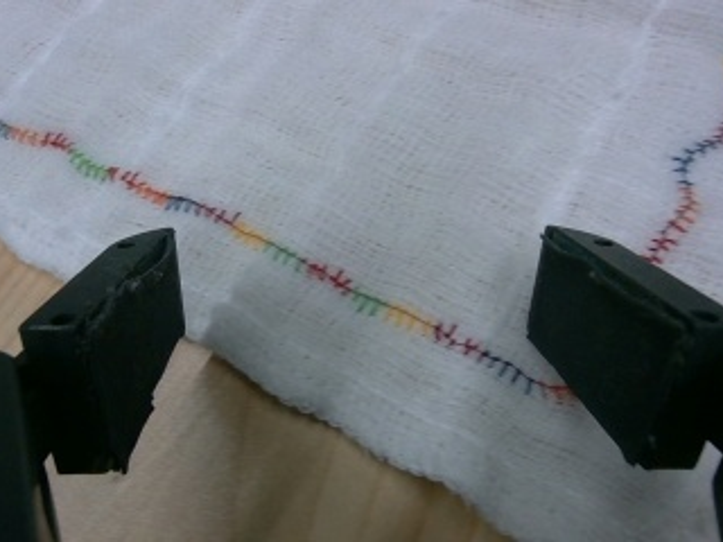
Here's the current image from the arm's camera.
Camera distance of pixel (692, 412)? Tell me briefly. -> Roughly 6.5cm from the viewpoint.
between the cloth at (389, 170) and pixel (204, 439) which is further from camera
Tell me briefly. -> Farther: the cloth at (389, 170)
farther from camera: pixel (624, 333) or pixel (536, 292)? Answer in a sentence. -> It would be pixel (536, 292).
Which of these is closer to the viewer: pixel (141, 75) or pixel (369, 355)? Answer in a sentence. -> Pixel (369, 355) is in front.
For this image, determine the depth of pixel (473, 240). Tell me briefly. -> Depth: 11.4cm.
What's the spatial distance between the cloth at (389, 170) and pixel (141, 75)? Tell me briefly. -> Looks like 8.1cm.
